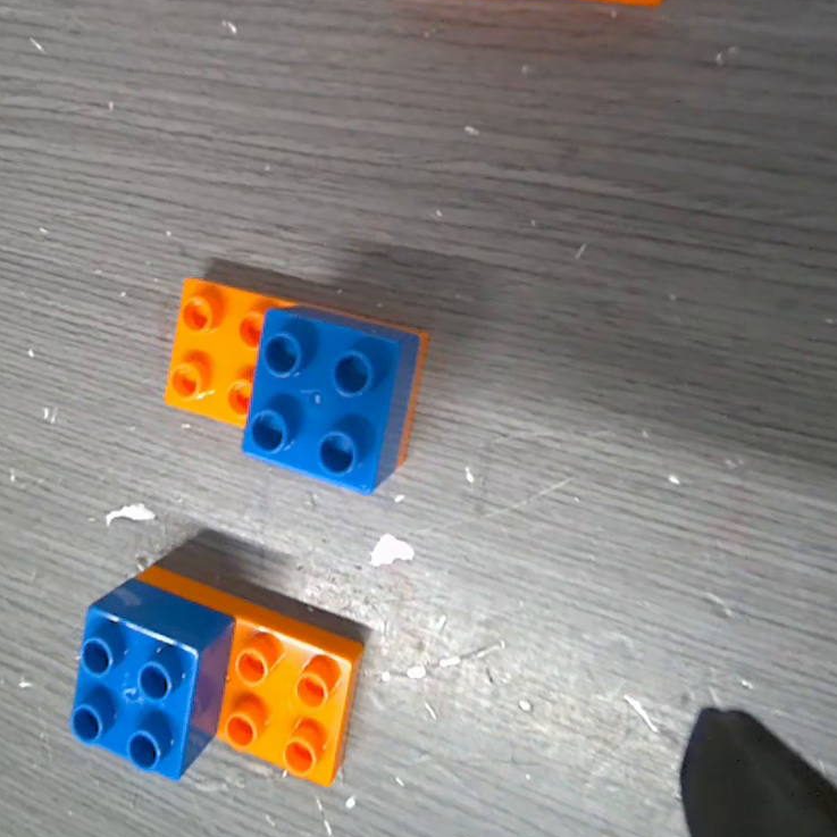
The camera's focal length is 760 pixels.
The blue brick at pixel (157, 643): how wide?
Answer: 35 mm
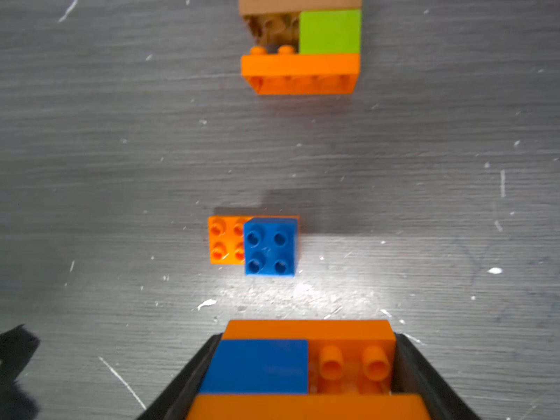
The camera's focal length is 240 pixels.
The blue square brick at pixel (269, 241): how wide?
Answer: 32 mm
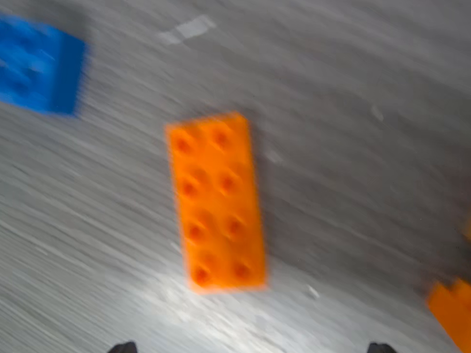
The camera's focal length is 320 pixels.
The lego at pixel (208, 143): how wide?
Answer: 32 mm
